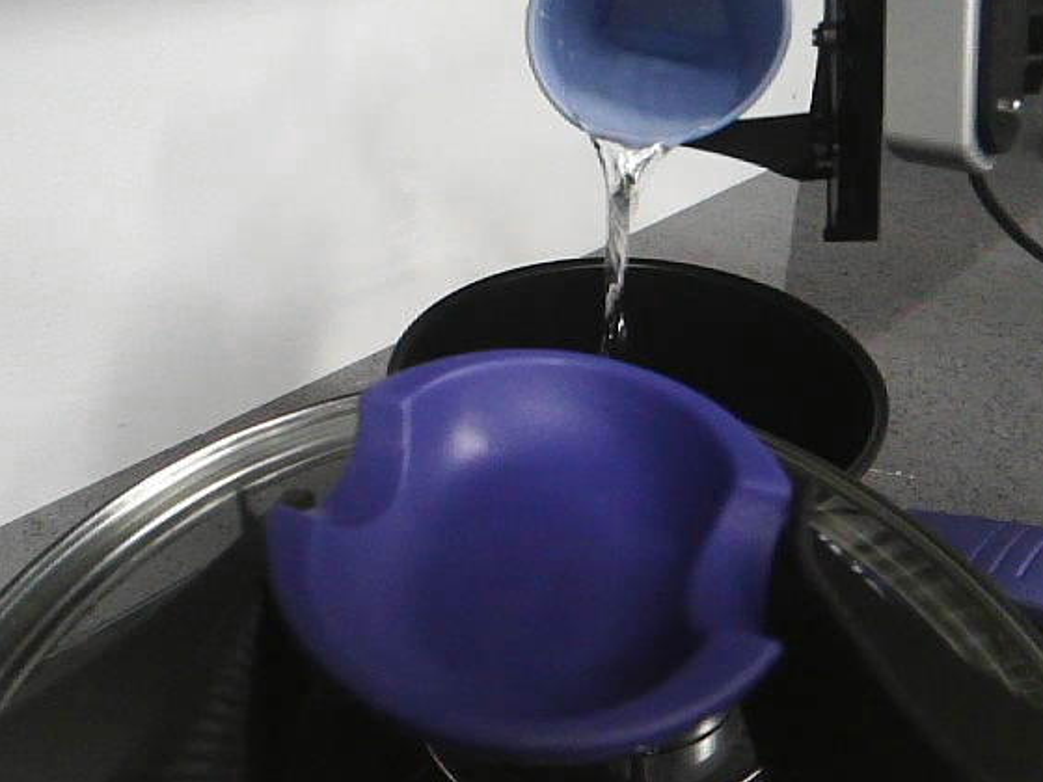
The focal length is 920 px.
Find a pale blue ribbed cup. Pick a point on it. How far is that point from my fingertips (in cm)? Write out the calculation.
Where the fingertips would meet: pixel (532, 560), depth ≈ 11.6 cm
Pale blue ribbed cup: pixel (660, 6), depth ≈ 34.4 cm
Ahead = object depth - fingertip depth = 34.4 - 11.6 = 22.8 cm
Right of the fingertips ≈ 4.7 cm
Down from the fingertips ≈ -14.3 cm
Total distance = sqrt(ahead^2 + right^2 + down^2) = sqrt(22.8^2 + 4.7^2 + (-14.3)^2) = 27.3 cm
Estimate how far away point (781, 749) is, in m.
0.096
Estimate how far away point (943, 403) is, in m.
0.555
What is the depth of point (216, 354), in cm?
50.3
